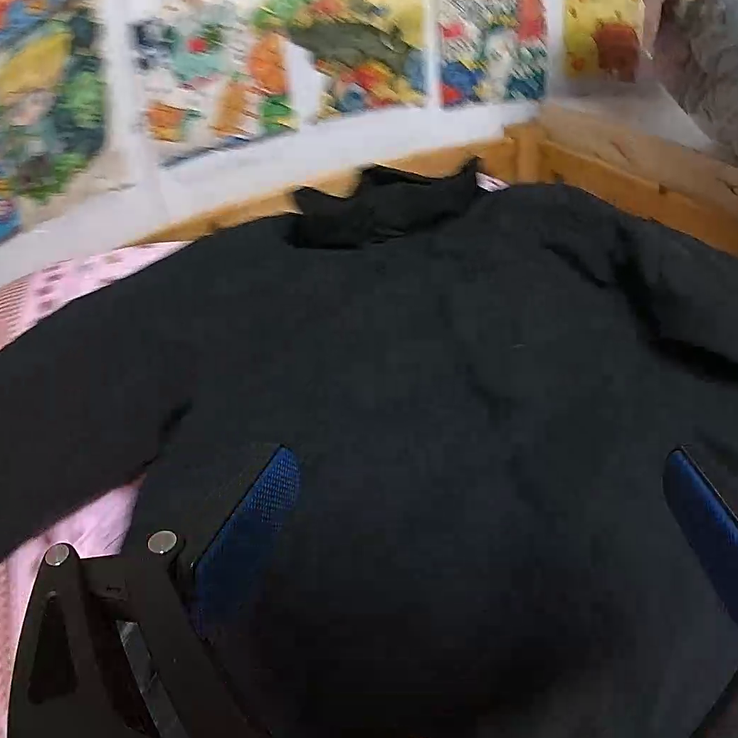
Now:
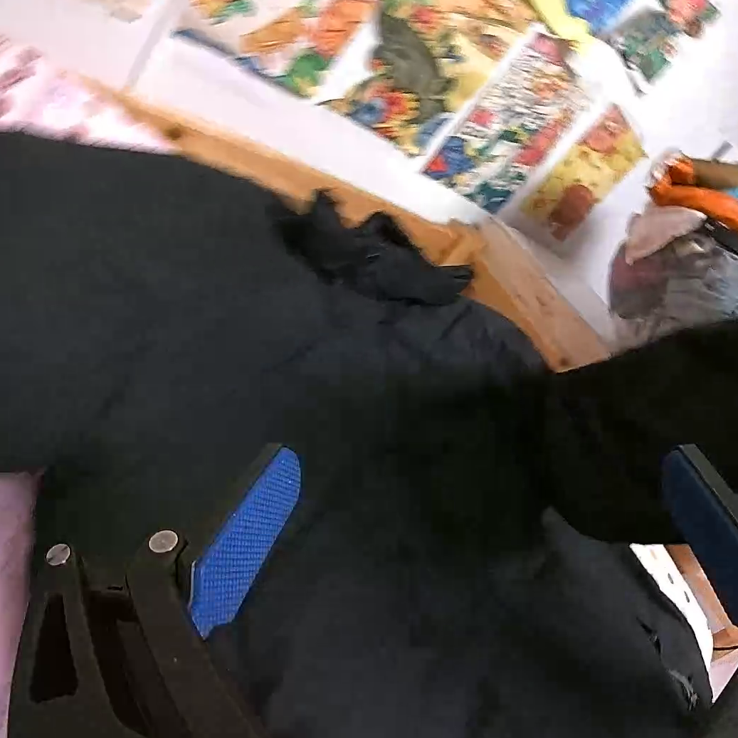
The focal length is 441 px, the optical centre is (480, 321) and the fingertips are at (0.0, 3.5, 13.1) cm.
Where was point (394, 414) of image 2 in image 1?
[449, 321]
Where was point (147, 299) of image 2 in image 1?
[177, 347]
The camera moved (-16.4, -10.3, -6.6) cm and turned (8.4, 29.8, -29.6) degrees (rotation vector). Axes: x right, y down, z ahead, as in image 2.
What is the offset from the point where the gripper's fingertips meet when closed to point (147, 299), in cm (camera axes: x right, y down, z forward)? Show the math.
Match in image 1: (177, 347)
Lens distortion: too large to triangulate
Estimated depth ≈ 23.5 cm
Right of the camera ≈ -22.6 cm
Down from the camera ≈ -1.5 cm
Offset = (right, down, depth) − fingertips = (-22.6, -1.5, 23.5) − (0.0, 3.5, 13.1) = (-22.6, -5.0, 10.4) cm
If I closed now, would that point be between the fingertips? no
